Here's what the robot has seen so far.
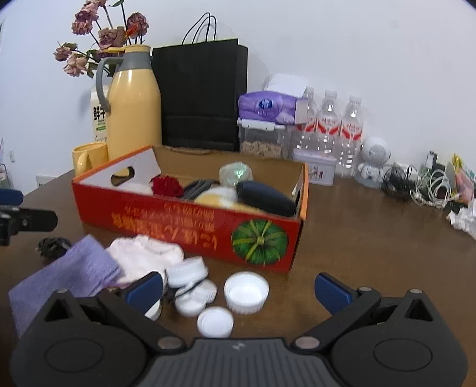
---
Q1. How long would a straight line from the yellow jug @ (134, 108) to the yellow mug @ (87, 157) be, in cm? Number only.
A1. 15.6

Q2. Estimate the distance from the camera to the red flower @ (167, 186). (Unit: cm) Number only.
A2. 34.9

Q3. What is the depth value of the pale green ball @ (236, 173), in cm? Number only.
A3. 40.2

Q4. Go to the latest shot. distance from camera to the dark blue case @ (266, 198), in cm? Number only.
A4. 28.0

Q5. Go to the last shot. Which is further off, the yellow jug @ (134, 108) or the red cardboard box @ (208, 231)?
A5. yellow jug

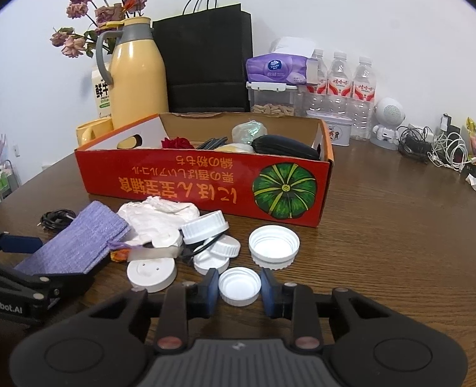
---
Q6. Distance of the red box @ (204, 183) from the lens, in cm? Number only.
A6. 23.6

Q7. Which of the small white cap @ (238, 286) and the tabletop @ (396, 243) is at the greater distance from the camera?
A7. tabletop

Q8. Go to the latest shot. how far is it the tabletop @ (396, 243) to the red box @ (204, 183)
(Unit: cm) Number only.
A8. 21.1

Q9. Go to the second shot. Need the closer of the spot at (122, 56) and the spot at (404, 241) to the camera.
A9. spot at (404, 241)

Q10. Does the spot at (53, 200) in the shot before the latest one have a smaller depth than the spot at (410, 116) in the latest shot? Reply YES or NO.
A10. YES

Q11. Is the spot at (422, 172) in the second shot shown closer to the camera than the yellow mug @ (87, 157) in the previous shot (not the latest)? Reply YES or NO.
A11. YES

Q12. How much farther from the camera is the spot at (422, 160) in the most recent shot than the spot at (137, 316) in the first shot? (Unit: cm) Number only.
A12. 38.5

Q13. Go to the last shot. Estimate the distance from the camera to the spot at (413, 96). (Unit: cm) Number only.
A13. 47.9

